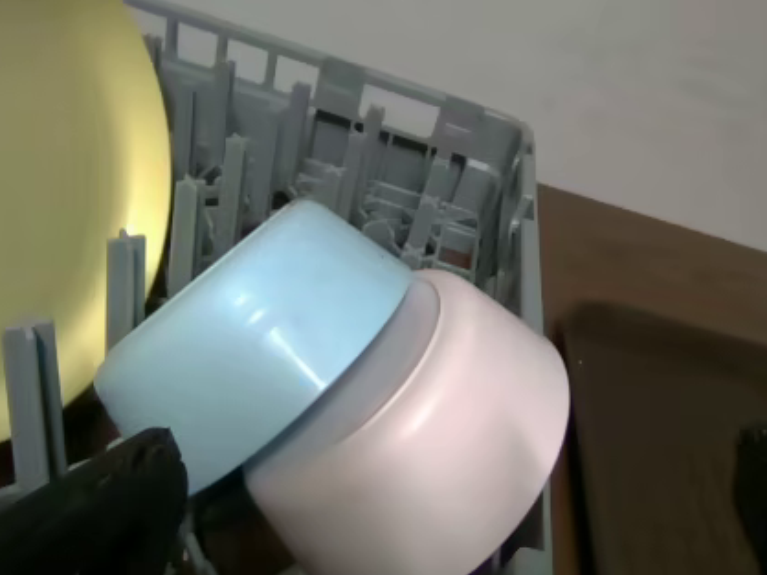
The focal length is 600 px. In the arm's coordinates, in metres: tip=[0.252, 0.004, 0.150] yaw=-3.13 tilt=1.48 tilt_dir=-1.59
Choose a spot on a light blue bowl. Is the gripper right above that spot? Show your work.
Light blue bowl: at (235, 355)
Where the gripper would land: below the image
Gap right in the image ≈ -0.047 m
Gap up in the image ≈ 0.070 m
Image right, in the arm's axes = (cos(yaw), sin(yaw)) = (cos(-3.13), sin(-3.13)) = (-1.000, -0.012)
Image up, in the arm's axes = (-sin(yaw), cos(yaw)) = (0.012, -1.000)
Move = gap right · image right + gap up · image up = -0.047 · (-1.000, -0.012) + 0.070 · (0.012, -1.000) = (0.048, -0.069) m
Goal = tip + move = (0.252, 0.004) + (0.048, -0.069) = (0.300, -0.065) m
Distance to move = √(0.048² + (-0.069)²) = 0.084 m
Lined up (within 0.02 m)? 0.084 ≥ 0.02, so no
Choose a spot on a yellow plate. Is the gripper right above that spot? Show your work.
Yellow plate: at (15, 135)
Where the gripper would land: below the image
Gap right in the image ≈ -0.163 m
Gap up in the image ≈ 0.162 m
Image right, in the arm's axes = (cos(yaw), sin(yaw)) = (cos(-3.13), sin(-3.13)) = (-1.000, -0.012)
Image up, in the arm's axes = (-sin(yaw), cos(yaw)) = (0.012, -1.000)
Move = gap right · image right + gap up · image up = -0.163 · (-1.000, -0.012) + 0.162 · (0.012, -1.000) = (0.165, -0.160) m
Goal = tip + move = (0.252, 0.004) + (0.165, -0.160) = (0.417, -0.156) m
Distance to move = √(0.165² + (-0.160)²) = 0.230 m
Lined up (within 0.02 m)? 0.230 ≥ 0.02, so no
